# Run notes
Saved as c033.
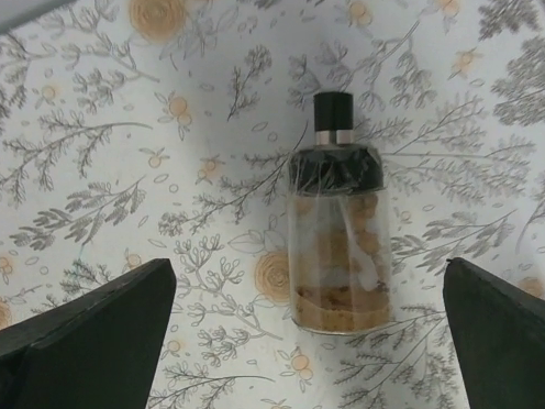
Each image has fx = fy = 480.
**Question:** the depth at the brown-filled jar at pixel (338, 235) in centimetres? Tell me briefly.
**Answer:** Depth: 26.8 cm.

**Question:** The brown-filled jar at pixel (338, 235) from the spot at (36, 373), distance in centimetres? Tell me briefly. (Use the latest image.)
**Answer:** Just about 20.4 cm.

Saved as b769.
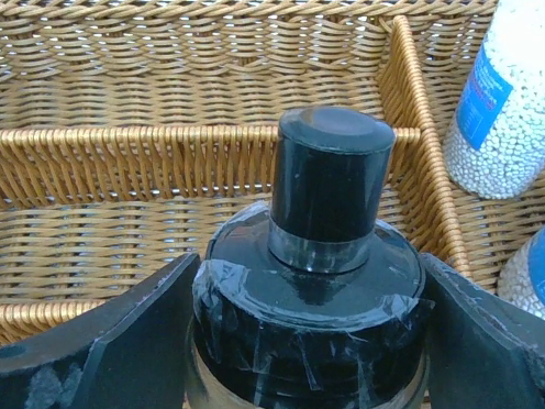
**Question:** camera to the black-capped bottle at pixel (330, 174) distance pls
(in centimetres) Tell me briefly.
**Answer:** Its depth is about 9.0 cm.

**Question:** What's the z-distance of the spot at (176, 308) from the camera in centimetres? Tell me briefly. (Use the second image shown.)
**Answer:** Somewhere near 10.8 cm.

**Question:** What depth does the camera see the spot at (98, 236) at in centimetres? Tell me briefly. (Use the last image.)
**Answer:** Looks like 26.6 cm.

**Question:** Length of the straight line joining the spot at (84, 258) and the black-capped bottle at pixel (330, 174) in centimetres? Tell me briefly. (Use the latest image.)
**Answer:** Looks like 20.4 cm.

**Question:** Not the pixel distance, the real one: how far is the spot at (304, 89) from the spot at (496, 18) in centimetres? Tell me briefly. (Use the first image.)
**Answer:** It comes to 13.5 cm.

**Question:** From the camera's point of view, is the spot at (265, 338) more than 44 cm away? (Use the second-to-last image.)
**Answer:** no

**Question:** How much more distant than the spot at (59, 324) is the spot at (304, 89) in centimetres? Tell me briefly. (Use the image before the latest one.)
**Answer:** Depth difference is 23.2 cm.

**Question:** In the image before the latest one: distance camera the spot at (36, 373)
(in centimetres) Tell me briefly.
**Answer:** Estimated at 7.9 cm.

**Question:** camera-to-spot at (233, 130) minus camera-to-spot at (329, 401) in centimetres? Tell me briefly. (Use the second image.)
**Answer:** It's 18.8 cm deeper.

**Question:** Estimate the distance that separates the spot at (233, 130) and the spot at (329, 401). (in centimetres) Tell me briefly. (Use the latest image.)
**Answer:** Around 19.8 cm.

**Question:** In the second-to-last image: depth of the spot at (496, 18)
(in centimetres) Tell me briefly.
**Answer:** Close to 30.3 cm.

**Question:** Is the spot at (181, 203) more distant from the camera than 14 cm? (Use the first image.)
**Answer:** yes

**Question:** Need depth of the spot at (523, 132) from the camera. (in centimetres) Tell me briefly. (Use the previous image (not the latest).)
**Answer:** 30.9 cm from the camera.

